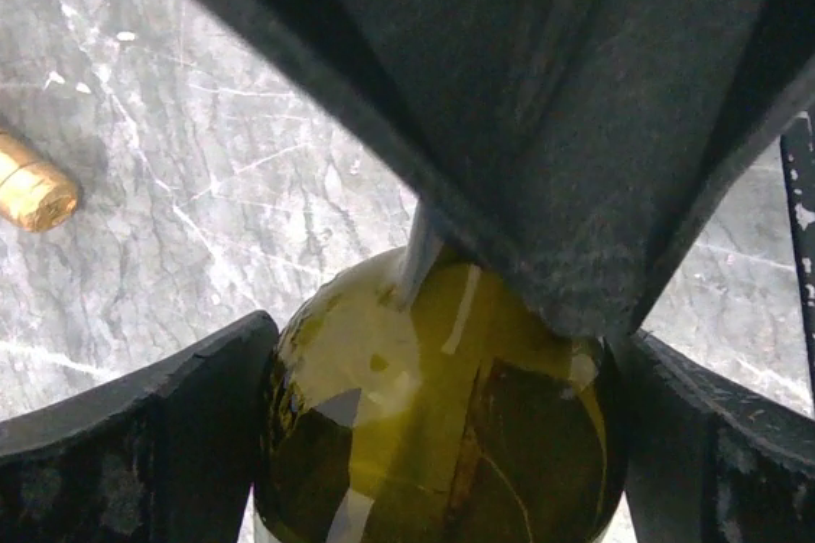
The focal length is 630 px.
fingertips to the bottle at (440, 477) = 0.061 m
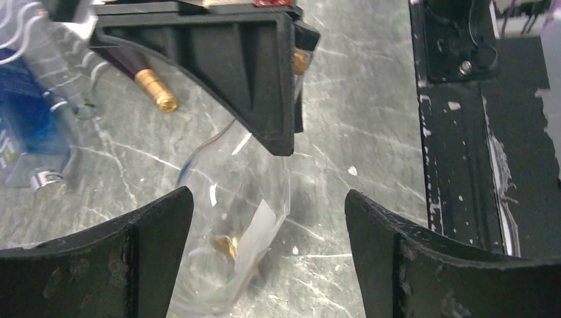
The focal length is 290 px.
fingertips to the wine bottle at (125, 59) = 0.359 m
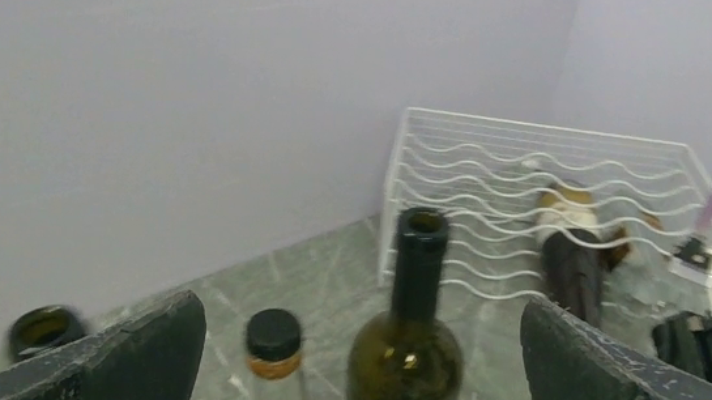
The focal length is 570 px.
fingertips to the black cap at (272, 327) = 0.137 m
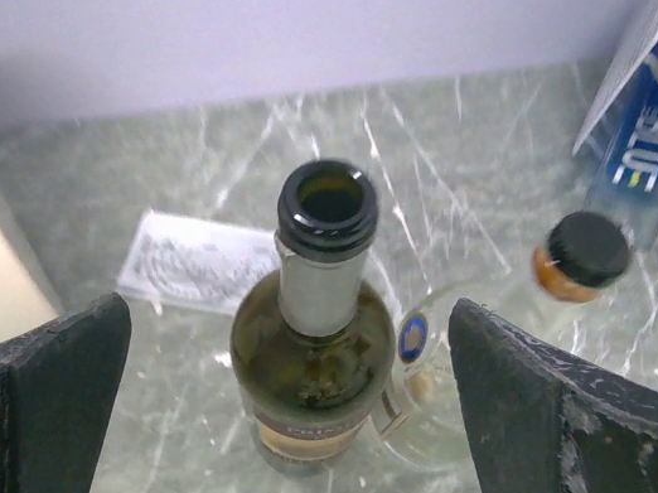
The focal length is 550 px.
fingertips to the blue round seal at (412, 330) = 0.155 m
